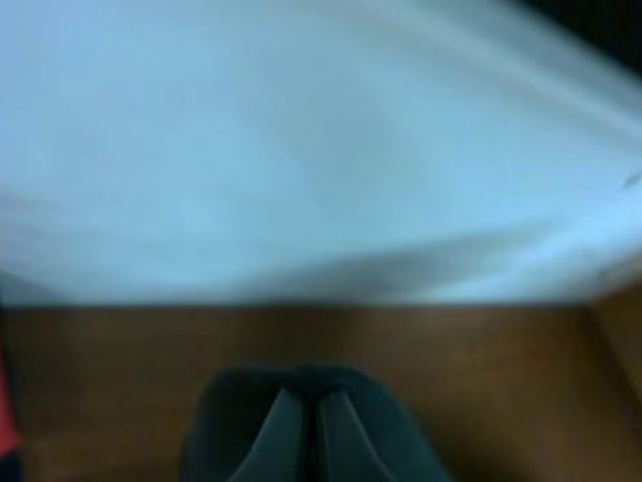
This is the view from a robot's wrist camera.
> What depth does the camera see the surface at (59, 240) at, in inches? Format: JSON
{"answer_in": 12.7}
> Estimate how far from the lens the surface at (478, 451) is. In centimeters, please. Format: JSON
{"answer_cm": 59.9}
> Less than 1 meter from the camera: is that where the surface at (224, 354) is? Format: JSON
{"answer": true}
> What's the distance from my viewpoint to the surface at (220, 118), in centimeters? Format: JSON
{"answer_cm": 25.4}
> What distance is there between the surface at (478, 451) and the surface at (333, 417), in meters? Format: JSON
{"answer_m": 0.628}
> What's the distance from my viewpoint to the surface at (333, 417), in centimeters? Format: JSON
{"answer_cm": 7.1}
